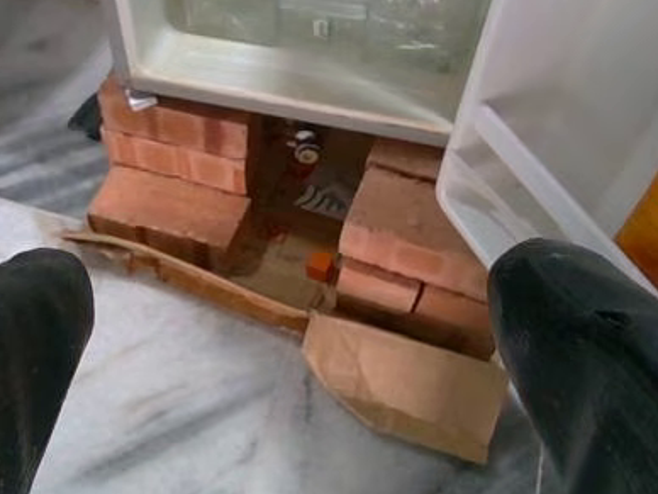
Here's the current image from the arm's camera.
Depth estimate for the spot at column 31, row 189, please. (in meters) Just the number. 1.025
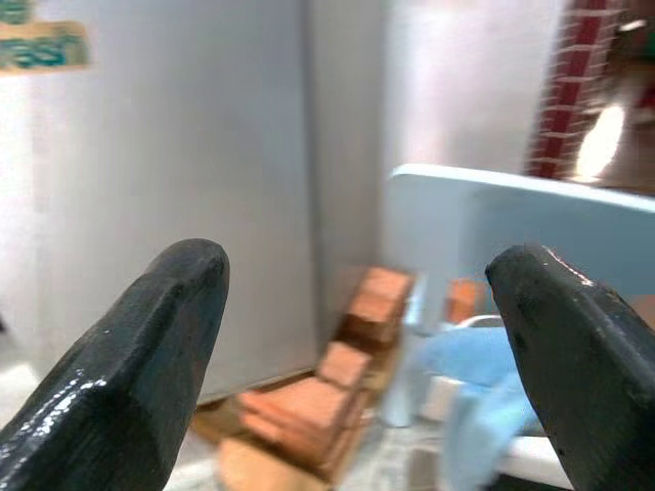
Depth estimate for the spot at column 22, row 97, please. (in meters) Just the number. 0.431
